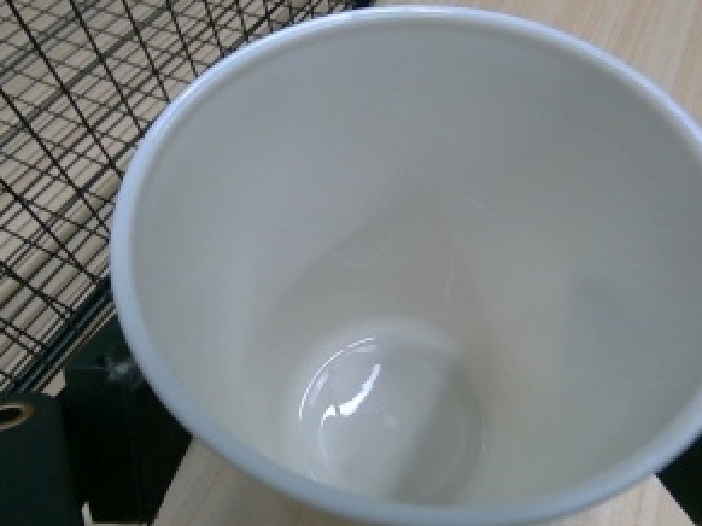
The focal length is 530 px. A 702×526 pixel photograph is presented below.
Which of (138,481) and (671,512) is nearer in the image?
(138,481)

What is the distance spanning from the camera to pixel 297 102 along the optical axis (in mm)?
72

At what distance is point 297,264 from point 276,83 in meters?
0.035

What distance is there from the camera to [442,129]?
0.261ft

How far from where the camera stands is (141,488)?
7.0 centimetres

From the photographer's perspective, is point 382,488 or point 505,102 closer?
point 505,102

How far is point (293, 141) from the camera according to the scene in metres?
0.076

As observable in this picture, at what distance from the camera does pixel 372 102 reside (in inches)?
3.00

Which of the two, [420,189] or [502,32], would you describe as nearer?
[502,32]

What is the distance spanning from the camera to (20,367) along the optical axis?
0.160 meters

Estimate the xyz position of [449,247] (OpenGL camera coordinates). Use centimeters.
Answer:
(1.9, 0.3, -9.8)

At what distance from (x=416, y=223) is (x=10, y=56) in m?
0.248

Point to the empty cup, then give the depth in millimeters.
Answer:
[433, 273], 107 millimeters

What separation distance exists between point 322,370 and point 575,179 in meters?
0.073

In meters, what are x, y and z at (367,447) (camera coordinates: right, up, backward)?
(0.004, -0.039, -0.111)

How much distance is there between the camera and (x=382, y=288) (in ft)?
0.380

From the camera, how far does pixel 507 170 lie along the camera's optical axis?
0.080 metres

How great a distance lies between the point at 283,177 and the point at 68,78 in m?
0.210
